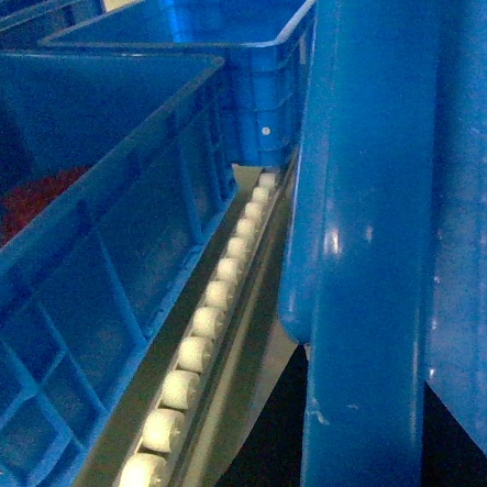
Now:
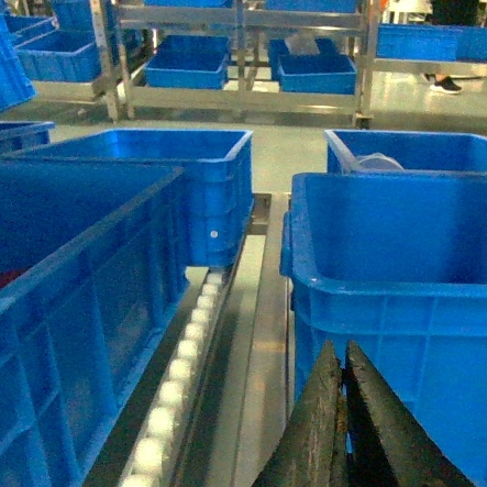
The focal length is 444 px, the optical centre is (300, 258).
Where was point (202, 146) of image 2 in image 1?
[266, 6]
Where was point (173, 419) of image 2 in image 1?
[203, 351]
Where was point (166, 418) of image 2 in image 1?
[196, 350]
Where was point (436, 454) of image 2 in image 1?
on the gripper
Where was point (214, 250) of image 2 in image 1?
[267, 148]
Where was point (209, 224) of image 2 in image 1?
[260, 120]
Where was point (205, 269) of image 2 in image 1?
[258, 169]
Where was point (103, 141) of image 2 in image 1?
[157, 5]
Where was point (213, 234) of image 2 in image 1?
[265, 131]
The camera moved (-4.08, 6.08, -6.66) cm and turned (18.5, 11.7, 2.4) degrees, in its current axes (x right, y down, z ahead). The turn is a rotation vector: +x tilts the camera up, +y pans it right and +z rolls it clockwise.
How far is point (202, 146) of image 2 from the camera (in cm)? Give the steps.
In image 1: (266, 6)
Lens distortion: small
With the camera's turn undone = (266, 6) rotated by (-18.5, -11.7, -2.4) degrees = (174, 169)
Disparity in x = 174 - 202 = -28 px
Pixels from centre = 174 - 300 = -126 px
Depth = (focal length * move right - pixels from centre * move ahead) / disparity = (444 * (-4.08) - (-126) * (-6.66)) / (-28) = (-1811.52 - 839.16) / (-28) = -2650.68 / (-28) = 94.7 cm
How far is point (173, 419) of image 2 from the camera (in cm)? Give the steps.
In image 1: (203, 351)
Lens distortion: small
With the camera's turn undone = (203, 351) rotated by (-18.5, -11.7, -2.4) degrees = (88, 540)
Disparity in y = 540 - 419 = 121 px
Pixels from centre = 540 - 258 = 282 px
Depth = (focal length * move down - pixels from centre * move ahead) / disparity = (444 * 6.08 - 282 * (-6.66)) / 121 = (2699.52 - (-1878.12)) / 121 = 4577.64 / 121 = 37.8 cm
